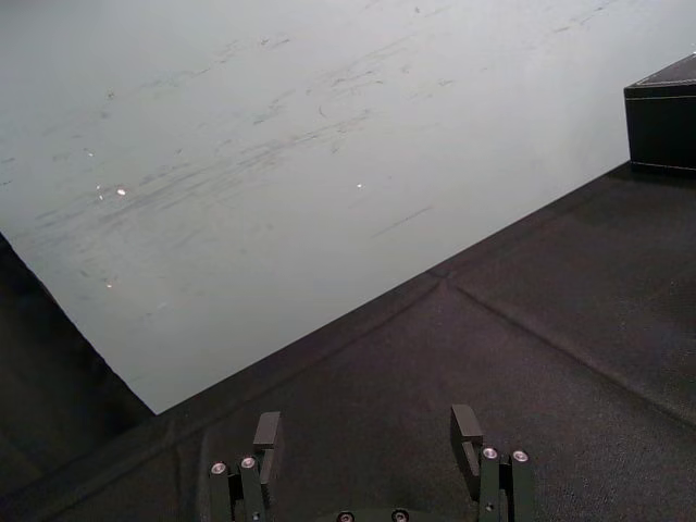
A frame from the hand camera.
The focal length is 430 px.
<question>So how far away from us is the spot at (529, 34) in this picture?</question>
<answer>It's 657 mm away.</answer>
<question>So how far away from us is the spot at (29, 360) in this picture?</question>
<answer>It's 549 mm away.</answer>
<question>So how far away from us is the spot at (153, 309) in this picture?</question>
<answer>It's 647 mm away.</answer>
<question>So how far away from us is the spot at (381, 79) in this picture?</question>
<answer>It's 630 mm away.</answer>
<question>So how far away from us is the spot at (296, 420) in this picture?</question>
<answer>It's 403 mm away.</answer>
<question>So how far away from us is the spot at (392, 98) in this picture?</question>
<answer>It's 637 mm away.</answer>
